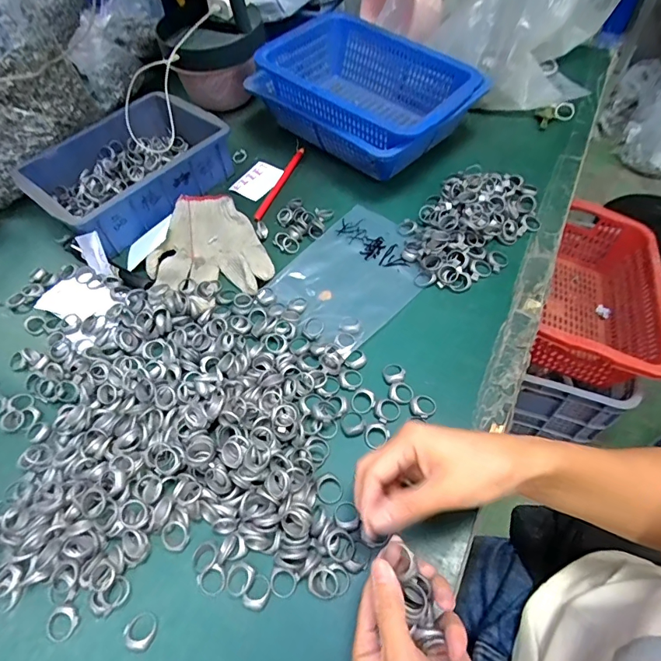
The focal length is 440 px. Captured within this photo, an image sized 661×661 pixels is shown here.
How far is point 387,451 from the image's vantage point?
30.9 cm

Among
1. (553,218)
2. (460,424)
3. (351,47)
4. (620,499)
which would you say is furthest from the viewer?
(351,47)

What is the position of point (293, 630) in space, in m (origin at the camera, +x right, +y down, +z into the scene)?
(-0.027, 0.222, 0.327)

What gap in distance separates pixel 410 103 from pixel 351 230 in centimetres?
27.9

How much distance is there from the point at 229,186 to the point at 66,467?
1.436ft

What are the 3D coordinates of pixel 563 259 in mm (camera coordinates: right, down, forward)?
(617, -189, 1172)

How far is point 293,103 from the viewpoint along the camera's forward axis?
624 millimetres

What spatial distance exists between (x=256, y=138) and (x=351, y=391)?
504 millimetres

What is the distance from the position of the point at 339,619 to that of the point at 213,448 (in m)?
0.166

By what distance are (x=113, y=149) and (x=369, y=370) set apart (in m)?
0.523

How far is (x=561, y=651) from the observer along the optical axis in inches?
13.87

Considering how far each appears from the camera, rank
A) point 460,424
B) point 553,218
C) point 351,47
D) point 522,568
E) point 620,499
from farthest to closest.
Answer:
1. point 351,47
2. point 553,218
3. point 522,568
4. point 460,424
5. point 620,499

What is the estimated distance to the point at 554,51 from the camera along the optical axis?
2.519ft

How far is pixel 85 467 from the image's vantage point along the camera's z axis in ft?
1.309

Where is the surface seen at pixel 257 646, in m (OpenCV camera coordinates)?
(-0.054, 0.232, 0.324)

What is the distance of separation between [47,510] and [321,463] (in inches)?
9.04

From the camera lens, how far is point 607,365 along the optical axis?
0.849 m

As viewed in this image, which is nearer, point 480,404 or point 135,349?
point 480,404

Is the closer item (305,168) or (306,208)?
(306,208)

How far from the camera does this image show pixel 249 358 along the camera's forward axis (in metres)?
0.445

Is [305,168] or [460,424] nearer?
[460,424]

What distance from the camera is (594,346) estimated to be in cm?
81.5

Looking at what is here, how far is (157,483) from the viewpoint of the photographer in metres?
0.384
